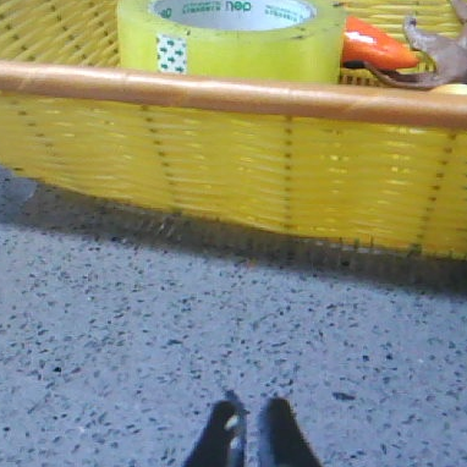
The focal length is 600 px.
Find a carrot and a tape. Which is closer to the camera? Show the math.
Carrot: pixel (367, 44), depth ~ 33.9 cm
Tape: pixel (245, 38), depth ~ 25.2 cm
Depths: 25.2 < 33.9
Answer: tape
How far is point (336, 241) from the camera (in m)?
0.23
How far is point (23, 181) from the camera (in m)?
0.27
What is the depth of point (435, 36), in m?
0.35
